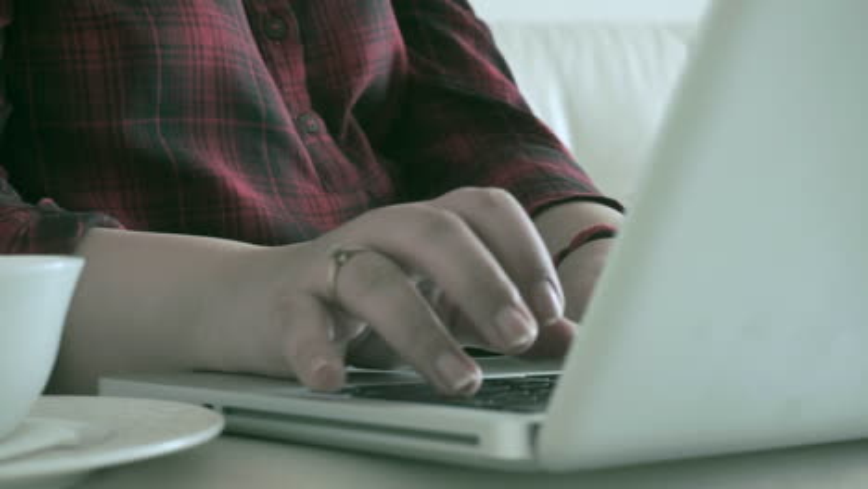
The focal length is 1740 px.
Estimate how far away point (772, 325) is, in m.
0.590
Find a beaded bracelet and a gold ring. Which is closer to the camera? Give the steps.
Beaded bracelet: at (585, 239), depth ≈ 109.8 cm
Gold ring: at (338, 265), depth ≈ 74.6 cm
Depths: 74.6 < 109.8
Answer: gold ring
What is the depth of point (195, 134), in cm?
113.4
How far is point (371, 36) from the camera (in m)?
1.291
